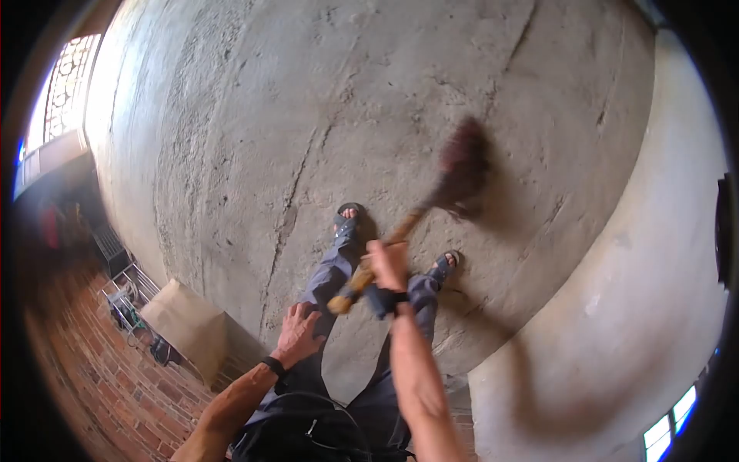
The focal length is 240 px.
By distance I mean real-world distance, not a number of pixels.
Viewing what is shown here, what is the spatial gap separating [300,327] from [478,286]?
842 millimetres

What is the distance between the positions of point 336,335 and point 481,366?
0.957 m

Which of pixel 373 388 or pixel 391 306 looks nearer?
pixel 391 306

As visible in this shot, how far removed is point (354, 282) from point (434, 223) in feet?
1.783

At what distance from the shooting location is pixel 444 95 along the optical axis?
2.300 ft

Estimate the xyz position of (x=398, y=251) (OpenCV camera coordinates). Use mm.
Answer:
(52, 39, 493)

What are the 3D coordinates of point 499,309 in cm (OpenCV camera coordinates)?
(64.8, 39.1, 105.1)

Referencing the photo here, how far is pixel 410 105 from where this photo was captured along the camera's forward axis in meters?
0.734

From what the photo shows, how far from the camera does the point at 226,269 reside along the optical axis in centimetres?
118.2

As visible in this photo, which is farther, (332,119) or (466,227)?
(466,227)

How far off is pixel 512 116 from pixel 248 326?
6.111 ft

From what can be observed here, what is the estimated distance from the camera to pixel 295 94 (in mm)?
748

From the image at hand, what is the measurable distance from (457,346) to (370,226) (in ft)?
2.854

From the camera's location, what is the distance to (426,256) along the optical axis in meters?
0.989

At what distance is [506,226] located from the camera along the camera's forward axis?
873mm

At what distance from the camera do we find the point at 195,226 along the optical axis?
107.5 centimetres

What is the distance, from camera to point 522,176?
0.769 m

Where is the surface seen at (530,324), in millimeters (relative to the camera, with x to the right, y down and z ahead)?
(878, 508, 1036)

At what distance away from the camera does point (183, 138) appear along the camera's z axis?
0.863m

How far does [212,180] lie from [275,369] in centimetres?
95.7

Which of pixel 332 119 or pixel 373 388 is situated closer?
pixel 373 388

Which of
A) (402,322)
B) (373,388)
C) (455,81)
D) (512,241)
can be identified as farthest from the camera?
(512,241)

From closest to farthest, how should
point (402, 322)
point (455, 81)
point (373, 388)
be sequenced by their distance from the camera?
point (402, 322) < point (373, 388) < point (455, 81)
